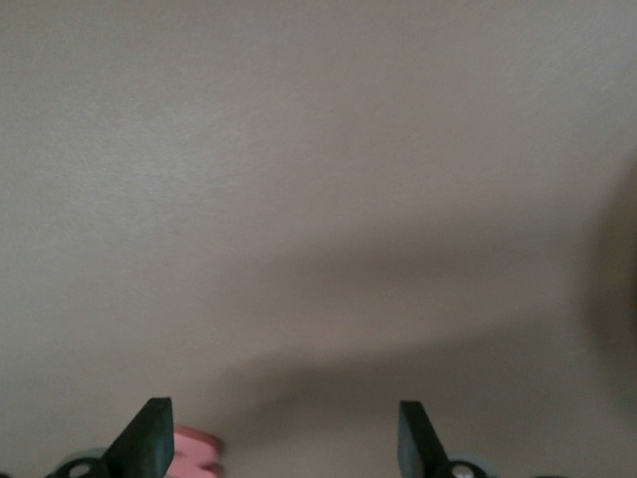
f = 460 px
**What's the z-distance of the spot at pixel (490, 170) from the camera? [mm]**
The depth is 218 millimetres.

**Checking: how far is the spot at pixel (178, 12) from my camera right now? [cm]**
Roughly 21.1 centimetres from the viewpoint.

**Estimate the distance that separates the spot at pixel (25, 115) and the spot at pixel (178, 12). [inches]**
About 3.4 inches.

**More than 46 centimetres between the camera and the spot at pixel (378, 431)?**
no

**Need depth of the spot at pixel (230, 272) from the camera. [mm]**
The spot at pixel (230, 272) sits about 219 millimetres away.

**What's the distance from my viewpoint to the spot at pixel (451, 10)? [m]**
The depth is 0.213 metres.

